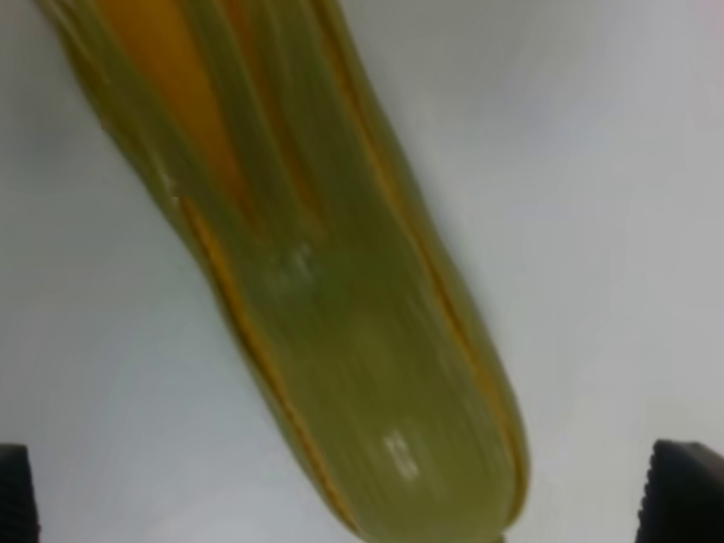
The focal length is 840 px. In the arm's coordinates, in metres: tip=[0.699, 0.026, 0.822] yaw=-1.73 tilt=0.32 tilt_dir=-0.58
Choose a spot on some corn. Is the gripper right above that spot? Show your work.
Corn: at (340, 315)
Where the gripper would land: (314, 427)
Error right in the image ~ 0.005 m
Error up in the image ~ 0.022 m
Image right, in the arm's axes = (cos(yaw), sin(yaw)) = (cos(-1.73), sin(-1.73)) = (-0.159, -0.987)
Image up, in the arm's axes = (-sin(yaw), cos(yaw)) = (0.987, -0.159)
Move = error right * image right + error up * image up = 0.005 * (-0.159, -0.987) + 0.022 * (0.987, -0.159) = (0.021, -0.008) m
Goal = tip + move = (0.699, 0.026) + (0.021, -0.008) = (0.720, 0.018) m
Length of the move = sqrt(0.021**2 + (-0.008)**2) = 0.022 m
Lined up (within 0.02 m)? 0.022 >= 0.02, so no
